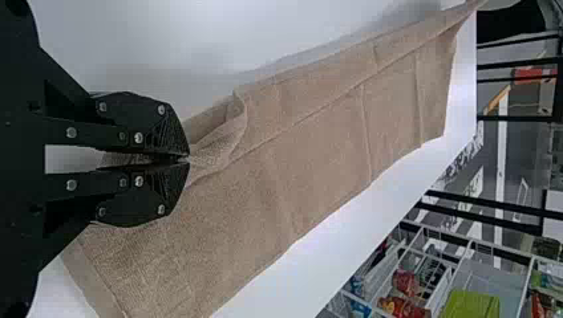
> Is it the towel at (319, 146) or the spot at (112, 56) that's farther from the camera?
the towel at (319, 146)
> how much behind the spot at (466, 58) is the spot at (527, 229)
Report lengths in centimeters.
120.8 cm
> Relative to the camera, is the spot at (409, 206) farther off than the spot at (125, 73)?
yes
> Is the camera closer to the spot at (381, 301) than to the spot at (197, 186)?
no
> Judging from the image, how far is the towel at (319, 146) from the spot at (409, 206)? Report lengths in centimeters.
33.9 cm
